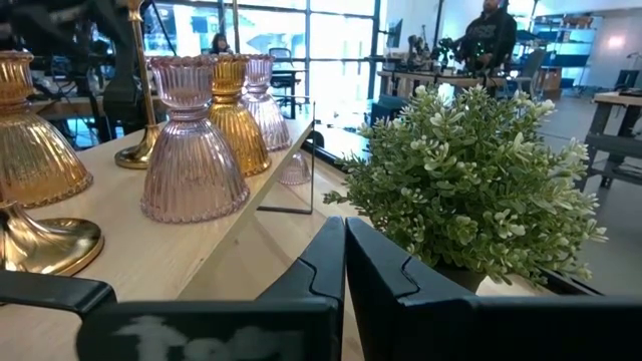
* **the point at <153, 291> camera distance:** 13.6 cm
* **the point at <403, 176> depth:** 23.7 cm
* **depth to the point at <584, 200>:** 22.8 cm
* **farthest of the point at <561, 216> and the point at <193, 63>:** the point at <561, 216>
* **the point at <235, 262> distance to camera:** 40.2 cm
* **Euclidean the point at <126, 123>–the point at <403, 176>:** 61.8 cm
* **spatial distance the point at <193, 63> to the point at <584, 200>:** 27.1 cm
* **camera range to the point at <126, 123>:** 64.9 cm
